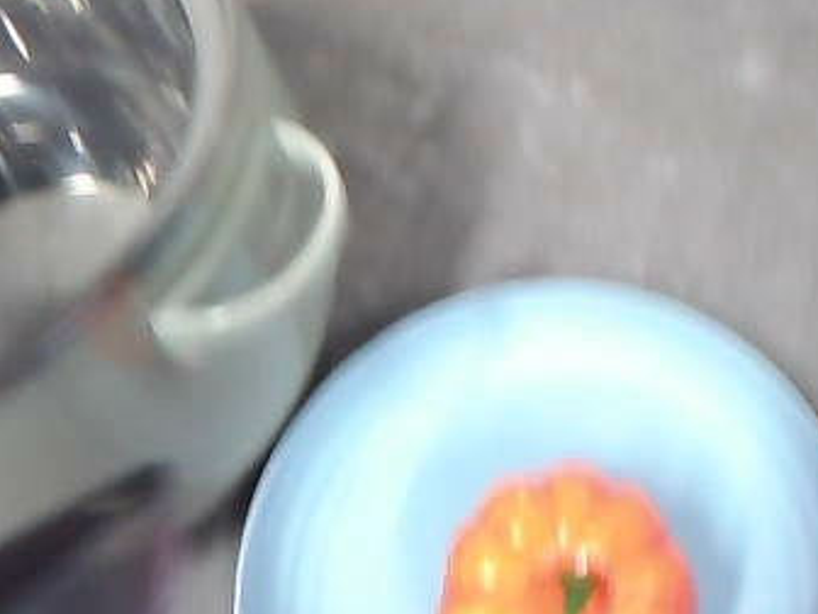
the pumpkin at (566, 607) offset from the fingertips along pointing direction	138 millimeters
the pumpkin at (566, 607) left-right offset relative to the gripper	right: 12 millimeters
EE vertical move in image to aim at the pumpkin at (566, 607)	down
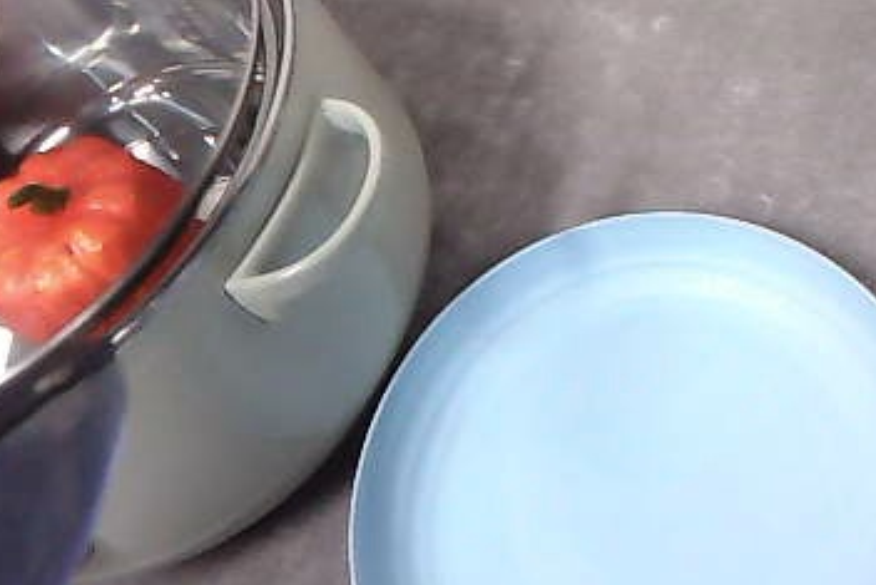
the pumpkin offset from the fingertips along pointing direction	242 millimeters
the pumpkin left-right offset relative to the gripper	left: 155 millimeters
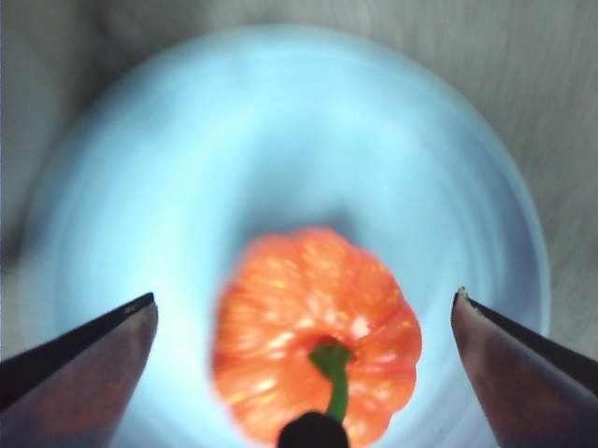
the pumpkin left-right offset relative to the gripper	right: 2 millimeters
